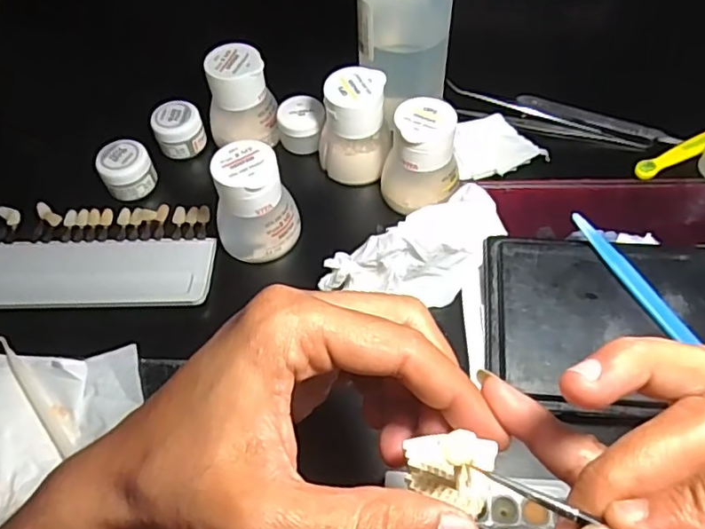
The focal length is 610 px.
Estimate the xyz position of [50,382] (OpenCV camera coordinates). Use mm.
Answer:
(-162, 63, 327)

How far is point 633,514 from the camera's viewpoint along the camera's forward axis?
149 millimetres

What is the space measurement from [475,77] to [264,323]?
1.457ft

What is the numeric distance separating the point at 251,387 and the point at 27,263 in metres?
0.261

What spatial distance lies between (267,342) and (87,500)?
0.074 metres

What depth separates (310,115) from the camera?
40.6cm

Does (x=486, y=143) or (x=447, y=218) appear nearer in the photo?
(x=447, y=218)

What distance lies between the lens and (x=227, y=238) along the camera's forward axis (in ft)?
1.249

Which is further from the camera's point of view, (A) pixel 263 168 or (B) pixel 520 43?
(B) pixel 520 43

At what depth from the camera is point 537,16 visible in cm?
54.8

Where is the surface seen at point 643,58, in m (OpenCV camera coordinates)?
(0.279, -0.198, 0.581)

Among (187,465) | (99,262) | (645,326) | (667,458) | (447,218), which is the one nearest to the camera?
(667,458)

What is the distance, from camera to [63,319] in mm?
365

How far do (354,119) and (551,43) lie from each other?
290 millimetres

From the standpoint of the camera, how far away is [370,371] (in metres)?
0.196

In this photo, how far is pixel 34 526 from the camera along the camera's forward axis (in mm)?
189

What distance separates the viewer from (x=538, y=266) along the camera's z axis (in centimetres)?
32.5

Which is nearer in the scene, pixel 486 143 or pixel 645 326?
pixel 645 326

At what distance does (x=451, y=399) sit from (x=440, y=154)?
0.636 ft

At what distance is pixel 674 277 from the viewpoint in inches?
12.59

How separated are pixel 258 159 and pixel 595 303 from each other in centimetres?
19.6

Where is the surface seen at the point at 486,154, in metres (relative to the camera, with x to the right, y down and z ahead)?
(0.090, -0.074, 0.409)

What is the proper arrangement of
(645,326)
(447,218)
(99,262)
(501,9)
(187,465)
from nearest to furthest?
(187,465), (645,326), (447,218), (99,262), (501,9)
